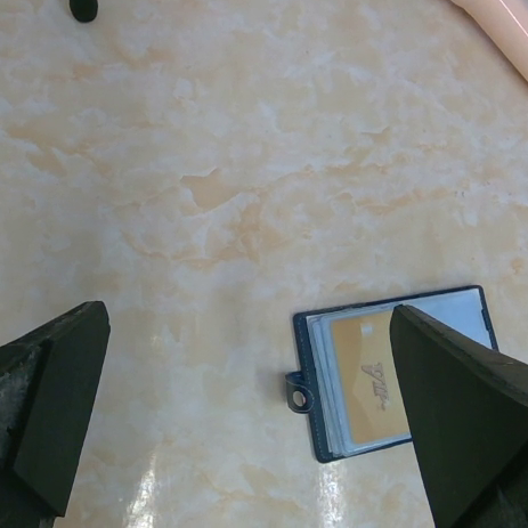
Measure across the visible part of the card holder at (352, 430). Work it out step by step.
Actual size: about 10.0 cm
Edge pixels: (379, 300), (403, 442)
Apparent size = sqrt((403 - 379)^2 + (442 - 300)^2) = 144 px
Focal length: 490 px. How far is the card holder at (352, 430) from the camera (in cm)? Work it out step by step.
Distance from the camera = focal length * actual size / apparent size = 490 * 10.0 / 144 = 34.0 cm
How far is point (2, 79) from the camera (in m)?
0.34
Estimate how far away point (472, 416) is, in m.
0.09
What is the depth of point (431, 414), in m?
0.12
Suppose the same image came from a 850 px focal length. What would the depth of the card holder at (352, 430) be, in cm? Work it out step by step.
Distance from the camera = focal length * actual size / apparent size = 850 * 10.0 / 144 = 59.0 cm
